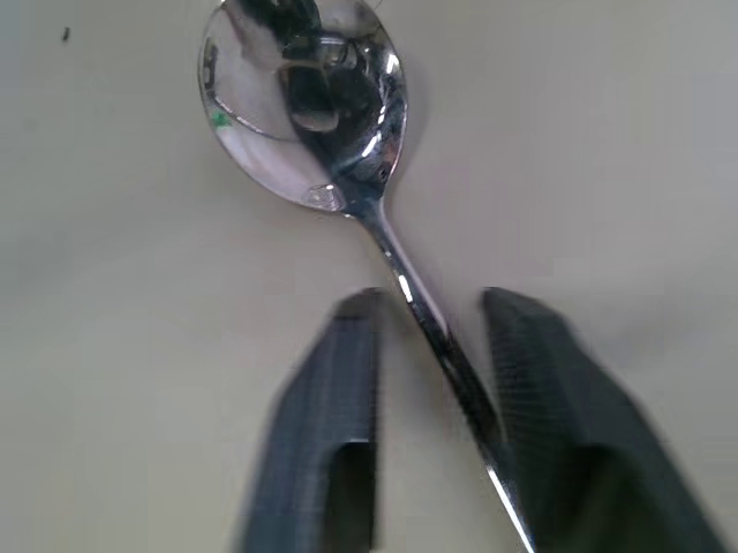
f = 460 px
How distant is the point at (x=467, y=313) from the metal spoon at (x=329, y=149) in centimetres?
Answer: 4.8 cm.
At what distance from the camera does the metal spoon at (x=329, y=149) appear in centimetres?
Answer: 10.0 cm.
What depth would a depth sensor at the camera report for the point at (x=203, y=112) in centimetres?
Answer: 11.6 cm.
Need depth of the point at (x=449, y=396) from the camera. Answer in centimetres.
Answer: 9.4 cm.
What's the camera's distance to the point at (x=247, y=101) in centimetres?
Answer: 10.0 cm.
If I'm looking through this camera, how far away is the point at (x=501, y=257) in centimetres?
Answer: 10.4 cm.
